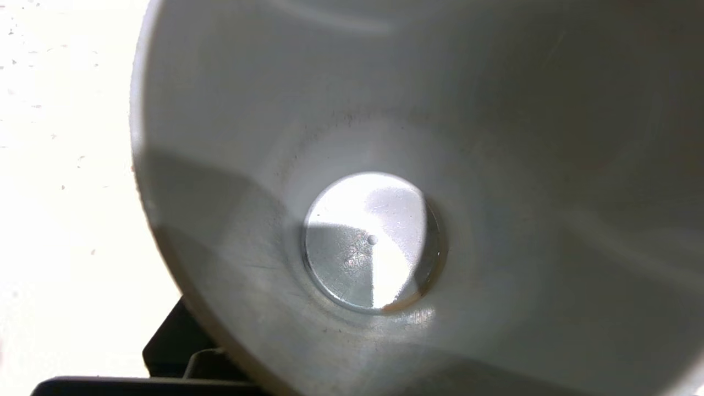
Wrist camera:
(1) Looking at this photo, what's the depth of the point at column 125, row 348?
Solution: Around 13.6 centimeters
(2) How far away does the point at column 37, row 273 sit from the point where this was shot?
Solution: Around 14.2 centimeters
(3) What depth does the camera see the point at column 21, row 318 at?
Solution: Around 13.7 centimeters
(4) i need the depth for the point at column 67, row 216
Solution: Around 14.9 centimeters
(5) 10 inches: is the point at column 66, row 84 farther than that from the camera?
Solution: Nope
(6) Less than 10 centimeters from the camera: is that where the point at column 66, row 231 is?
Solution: Nope
